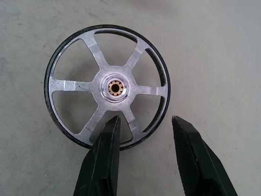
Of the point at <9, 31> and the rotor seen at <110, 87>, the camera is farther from the point at <9, 31>.
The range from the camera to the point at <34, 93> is eleven centimetres.
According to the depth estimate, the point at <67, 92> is twelve centimetres from the camera.
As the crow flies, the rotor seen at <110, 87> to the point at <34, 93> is six centimetres.
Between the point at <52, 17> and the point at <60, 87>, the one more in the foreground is the point at <60, 87>.
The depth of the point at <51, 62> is nine centimetres.
